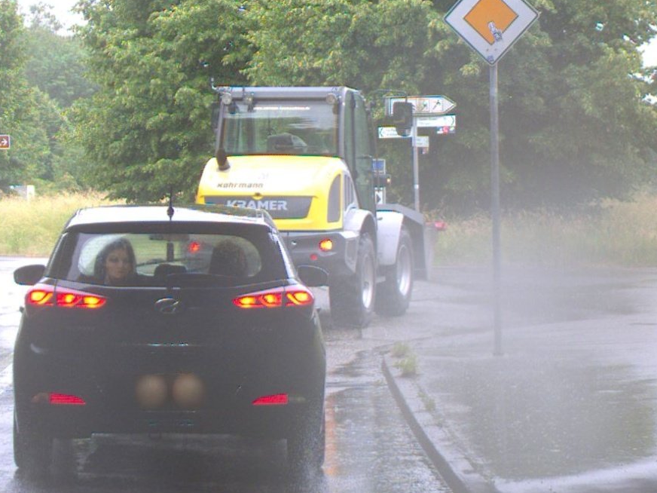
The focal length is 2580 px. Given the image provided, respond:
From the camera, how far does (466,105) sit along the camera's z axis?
4901 centimetres

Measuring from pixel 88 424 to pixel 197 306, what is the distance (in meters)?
0.84

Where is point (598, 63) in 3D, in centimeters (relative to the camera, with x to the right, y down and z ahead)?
(529, -355, 5089)

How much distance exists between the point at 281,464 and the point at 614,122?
39441 mm

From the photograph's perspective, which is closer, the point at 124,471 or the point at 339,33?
the point at 124,471

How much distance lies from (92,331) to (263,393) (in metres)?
0.96

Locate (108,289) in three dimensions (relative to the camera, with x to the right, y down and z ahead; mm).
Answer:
(-1154, 221, 13554)

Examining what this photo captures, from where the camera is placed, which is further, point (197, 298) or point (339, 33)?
point (339, 33)

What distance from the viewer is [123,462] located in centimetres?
1336

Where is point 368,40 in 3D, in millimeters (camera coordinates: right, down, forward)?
(791, -4014, 50669)

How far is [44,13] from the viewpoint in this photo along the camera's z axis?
78.8 meters

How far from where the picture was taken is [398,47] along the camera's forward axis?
51078mm

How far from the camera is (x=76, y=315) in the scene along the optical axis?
44.2 feet

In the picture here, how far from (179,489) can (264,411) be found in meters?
0.61

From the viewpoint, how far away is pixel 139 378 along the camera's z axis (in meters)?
13.3

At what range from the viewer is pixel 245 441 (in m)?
13.4

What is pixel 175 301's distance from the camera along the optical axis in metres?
13.3

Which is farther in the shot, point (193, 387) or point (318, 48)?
point (318, 48)

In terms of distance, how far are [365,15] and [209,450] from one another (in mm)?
37636

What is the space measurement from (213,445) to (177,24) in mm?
48368

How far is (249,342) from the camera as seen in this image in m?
13.4
